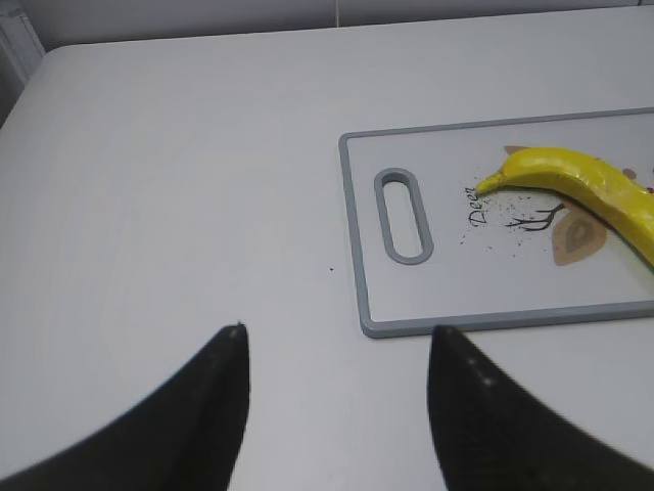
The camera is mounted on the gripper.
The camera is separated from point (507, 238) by 418 mm.
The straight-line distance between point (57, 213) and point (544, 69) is 533 mm.
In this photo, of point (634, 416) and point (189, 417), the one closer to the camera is point (189, 417).
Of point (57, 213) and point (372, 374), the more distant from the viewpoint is point (57, 213).
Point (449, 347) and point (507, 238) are 337 mm apart.
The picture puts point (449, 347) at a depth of 104 mm.
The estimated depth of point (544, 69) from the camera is 574 mm.
